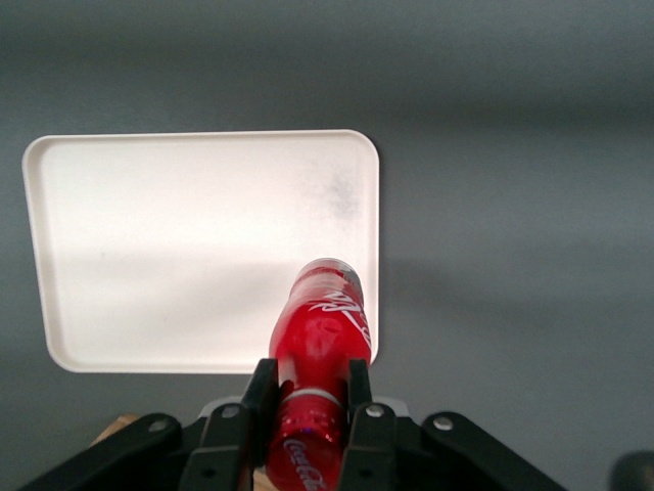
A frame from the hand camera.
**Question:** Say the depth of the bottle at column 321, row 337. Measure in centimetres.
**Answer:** 17.1 cm, roughly.

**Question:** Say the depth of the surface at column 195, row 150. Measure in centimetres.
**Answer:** 41.8 cm, roughly.

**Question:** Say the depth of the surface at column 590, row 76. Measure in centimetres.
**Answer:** 39.6 cm, roughly.

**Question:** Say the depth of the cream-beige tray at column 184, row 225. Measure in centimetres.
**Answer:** 43.2 cm, roughly.

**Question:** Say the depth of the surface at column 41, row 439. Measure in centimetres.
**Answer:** 48.0 cm, roughly.

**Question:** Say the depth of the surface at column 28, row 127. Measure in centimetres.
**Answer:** 41.9 cm, roughly.

